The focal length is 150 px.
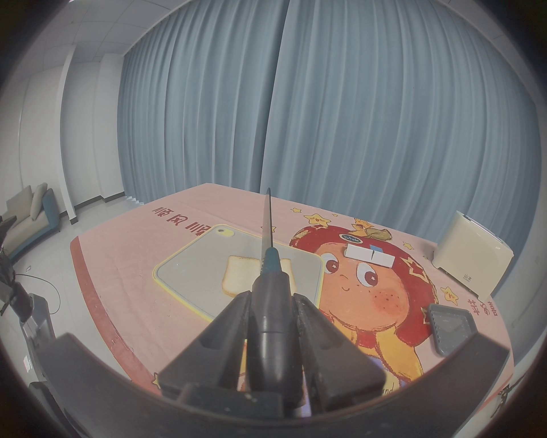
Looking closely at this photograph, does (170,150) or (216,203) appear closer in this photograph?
(216,203)

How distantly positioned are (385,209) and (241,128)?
3.808 ft

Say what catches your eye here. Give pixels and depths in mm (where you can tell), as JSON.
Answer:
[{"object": "knife", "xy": [267, 229]}, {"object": "toaster", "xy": [471, 253]}, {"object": "small dark square dish", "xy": [452, 328]}, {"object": "bread", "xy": [239, 277], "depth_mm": 207}]

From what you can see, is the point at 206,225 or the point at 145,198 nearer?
the point at 206,225

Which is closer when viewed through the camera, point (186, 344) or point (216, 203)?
point (186, 344)

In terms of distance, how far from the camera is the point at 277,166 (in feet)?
3.282

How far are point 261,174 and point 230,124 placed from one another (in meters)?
0.470

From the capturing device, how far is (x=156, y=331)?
4.76 inches

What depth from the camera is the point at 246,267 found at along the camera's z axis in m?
0.228

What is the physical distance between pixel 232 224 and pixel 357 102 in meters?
1.018

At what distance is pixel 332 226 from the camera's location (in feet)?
1.365

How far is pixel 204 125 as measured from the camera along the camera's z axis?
1.089m

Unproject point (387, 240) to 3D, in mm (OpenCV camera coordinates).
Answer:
(345, 66, 377)

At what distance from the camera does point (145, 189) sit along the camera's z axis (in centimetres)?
174.1

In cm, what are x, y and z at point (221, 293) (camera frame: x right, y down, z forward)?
(-7.2, 10.5, 18.9)

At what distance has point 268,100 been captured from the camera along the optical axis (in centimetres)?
83.8

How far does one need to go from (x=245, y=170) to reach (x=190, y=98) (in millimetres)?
919

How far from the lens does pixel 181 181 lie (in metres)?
1.433
